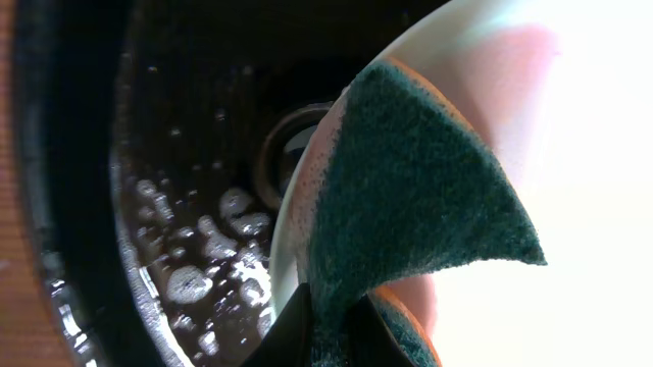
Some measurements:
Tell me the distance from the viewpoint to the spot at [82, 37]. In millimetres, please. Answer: Approximately 94 mm.
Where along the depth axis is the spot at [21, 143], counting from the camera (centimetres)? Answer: Approximately 10.2 cm.
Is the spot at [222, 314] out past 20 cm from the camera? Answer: Nope.
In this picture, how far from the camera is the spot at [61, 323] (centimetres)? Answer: Approximately 12.0 cm.
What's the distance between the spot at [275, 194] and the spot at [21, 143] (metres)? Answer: Approximately 0.080 m.
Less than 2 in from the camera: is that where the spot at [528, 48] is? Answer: Nope.
